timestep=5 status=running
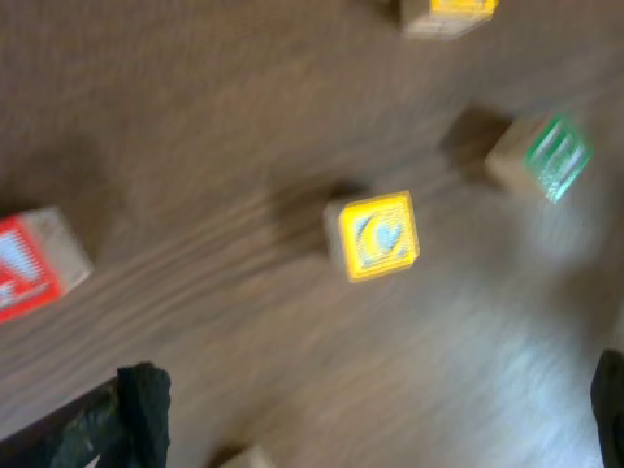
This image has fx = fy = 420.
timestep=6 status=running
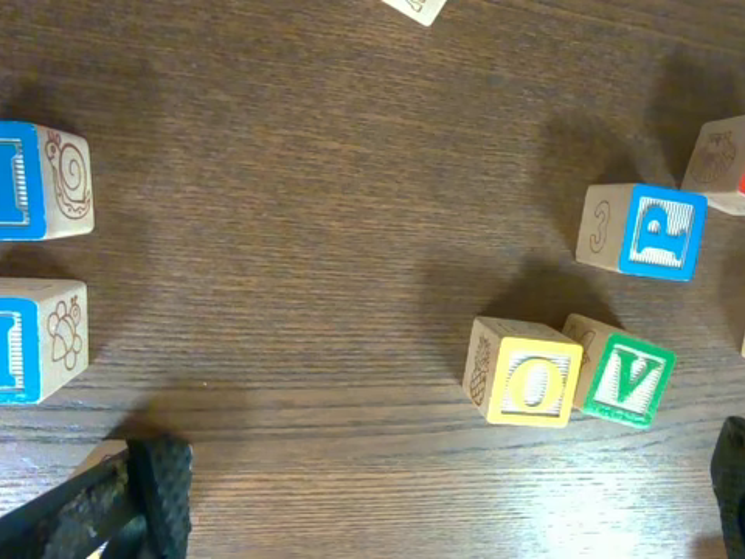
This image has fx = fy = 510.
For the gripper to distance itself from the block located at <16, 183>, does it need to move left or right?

right

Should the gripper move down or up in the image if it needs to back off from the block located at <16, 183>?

down

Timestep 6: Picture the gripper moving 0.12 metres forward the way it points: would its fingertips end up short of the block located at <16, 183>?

nope

